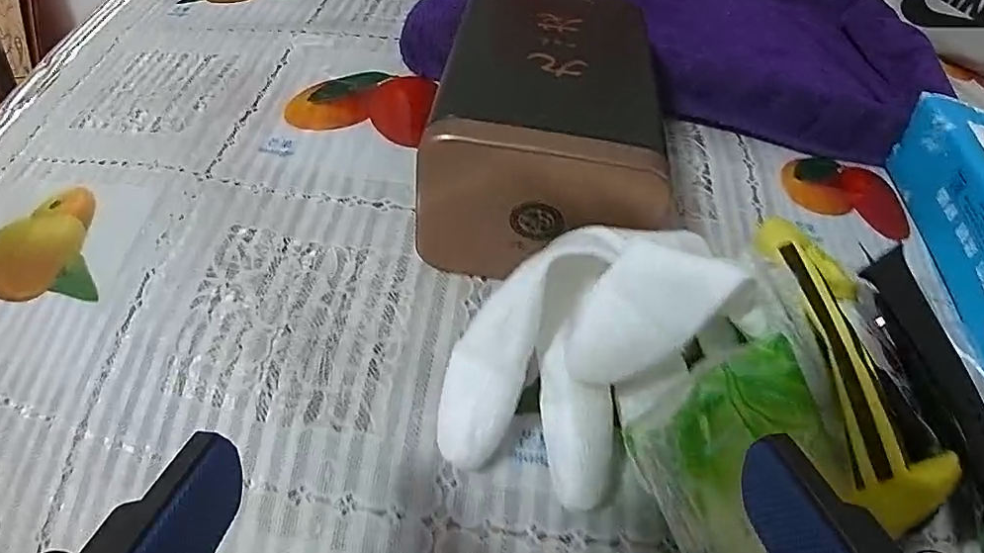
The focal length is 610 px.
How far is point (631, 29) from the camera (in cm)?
23.3
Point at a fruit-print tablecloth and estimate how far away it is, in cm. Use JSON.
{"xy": [129, 272], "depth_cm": 20.5}
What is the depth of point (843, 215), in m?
0.271
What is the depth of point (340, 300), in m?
0.210
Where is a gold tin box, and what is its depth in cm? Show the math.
Position in the image: (547, 134)
Edges: (424, 129), (664, 129)
Apparent size = 664 - 424 = 240 px
Actual size ≈ 7.8 cm
Distance = focal length * actual size / apparent size = 610 * 7.8 / 240 = 19.8 cm
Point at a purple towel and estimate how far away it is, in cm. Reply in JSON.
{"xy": [703, 25], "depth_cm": 37.0}
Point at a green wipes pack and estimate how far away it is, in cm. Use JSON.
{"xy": [721, 440], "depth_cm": 14.8}
